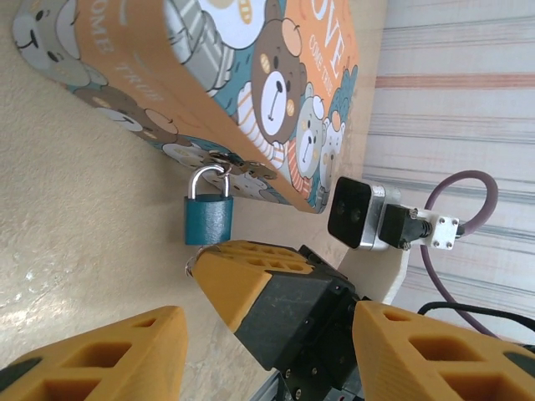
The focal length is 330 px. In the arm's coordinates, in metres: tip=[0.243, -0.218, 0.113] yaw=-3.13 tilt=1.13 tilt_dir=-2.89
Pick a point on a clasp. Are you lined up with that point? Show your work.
Clasp: at (219, 159)
Spot straight below the gripper: (56, 254)
Error right in the image ~ 0.057 m
Error up in the image ~ 0.036 m
Image right, in the arm's axes = (cos(yaw), sin(yaw)) = (cos(-3.13), sin(-3.13)) = (-1.000, -0.012)
Image up, in the arm's axes = (-sin(yaw), cos(yaw)) = (0.012, -1.000)
Move = error right * image right + error up * image up = 0.057 * (-1.000, -0.012) + 0.036 * (0.012, -1.000) = (-0.057, -0.037) m
Target = tip + move = (0.243, -0.218) + (-0.057, -0.037) = (0.186, -0.255) m
Distance to move = sqrt((-0.057)**2 + (-0.037)**2) = 0.068 m
Lined up (within 0.02 m)? 0.068 >= 0.02, so no
